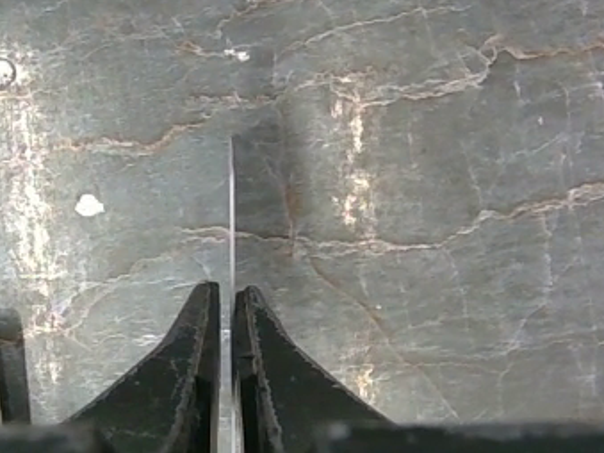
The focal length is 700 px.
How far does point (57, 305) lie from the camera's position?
18.8 cm

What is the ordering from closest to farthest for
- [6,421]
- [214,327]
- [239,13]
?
1. [214,327]
2. [239,13]
3. [6,421]

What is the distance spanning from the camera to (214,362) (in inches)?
4.18

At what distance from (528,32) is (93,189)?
0.118 meters

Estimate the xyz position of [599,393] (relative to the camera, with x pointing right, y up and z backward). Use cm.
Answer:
(8.4, -4.7, -20.6)

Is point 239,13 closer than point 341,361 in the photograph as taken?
Yes

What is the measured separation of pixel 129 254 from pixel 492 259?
0.098 metres

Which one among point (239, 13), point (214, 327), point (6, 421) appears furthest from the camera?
point (6, 421)

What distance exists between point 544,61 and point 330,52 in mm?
54

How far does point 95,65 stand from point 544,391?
0.501ft

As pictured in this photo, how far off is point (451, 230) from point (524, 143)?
0.029 metres

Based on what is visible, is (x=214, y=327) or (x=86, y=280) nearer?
(x=214, y=327)

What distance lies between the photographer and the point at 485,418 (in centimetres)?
20.6

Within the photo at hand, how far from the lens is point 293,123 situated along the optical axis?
18.1 centimetres

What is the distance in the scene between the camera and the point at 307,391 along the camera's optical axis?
0.091 metres

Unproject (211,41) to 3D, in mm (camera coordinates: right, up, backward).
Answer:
(-23, 46, -174)

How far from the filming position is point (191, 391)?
0.296 feet

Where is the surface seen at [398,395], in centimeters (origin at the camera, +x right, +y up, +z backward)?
(2.7, -4.8, -20.2)

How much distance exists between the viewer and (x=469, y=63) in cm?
18.0

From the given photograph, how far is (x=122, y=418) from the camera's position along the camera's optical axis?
3.16 inches

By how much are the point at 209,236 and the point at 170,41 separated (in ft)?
0.169

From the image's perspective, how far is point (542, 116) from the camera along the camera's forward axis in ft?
0.606
